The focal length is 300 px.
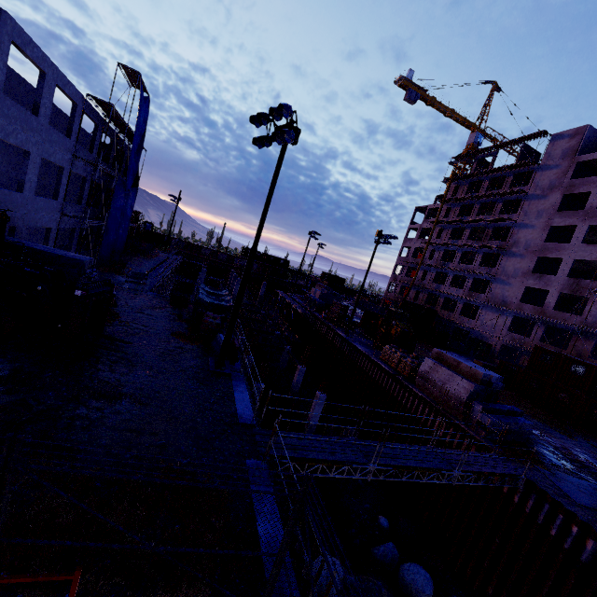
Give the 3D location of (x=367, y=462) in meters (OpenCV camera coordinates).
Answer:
(2.38, 5.67, 10.34)

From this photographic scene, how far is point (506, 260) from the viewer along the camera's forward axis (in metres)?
41.8

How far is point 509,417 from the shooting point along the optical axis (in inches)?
668

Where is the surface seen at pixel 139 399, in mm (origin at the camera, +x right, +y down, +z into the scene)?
(-5220, 3322, 9797)

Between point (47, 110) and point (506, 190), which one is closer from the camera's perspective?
point (47, 110)

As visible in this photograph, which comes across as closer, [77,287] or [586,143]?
[77,287]

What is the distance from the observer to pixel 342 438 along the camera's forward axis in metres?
11.3

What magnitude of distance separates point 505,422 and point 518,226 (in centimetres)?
3608

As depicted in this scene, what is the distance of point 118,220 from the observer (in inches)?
1096

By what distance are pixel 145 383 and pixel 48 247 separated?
394 inches

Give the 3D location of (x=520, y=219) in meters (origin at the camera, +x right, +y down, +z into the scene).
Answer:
(30.78, -10.95, 41.47)

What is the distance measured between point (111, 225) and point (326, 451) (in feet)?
85.6

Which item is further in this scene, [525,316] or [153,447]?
[525,316]

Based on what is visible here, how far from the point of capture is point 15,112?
13852mm

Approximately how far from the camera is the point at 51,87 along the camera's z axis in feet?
52.3

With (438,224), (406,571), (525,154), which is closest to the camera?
(406,571)

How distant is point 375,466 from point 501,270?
4225cm

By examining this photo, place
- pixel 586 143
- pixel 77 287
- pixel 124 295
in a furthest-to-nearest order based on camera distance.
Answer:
pixel 586 143 → pixel 124 295 → pixel 77 287

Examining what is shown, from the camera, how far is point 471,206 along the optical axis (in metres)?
52.6

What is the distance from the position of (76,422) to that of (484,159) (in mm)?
64477

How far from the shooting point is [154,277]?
1170 inches

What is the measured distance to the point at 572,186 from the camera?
3644 cm

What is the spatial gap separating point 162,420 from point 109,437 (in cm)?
157
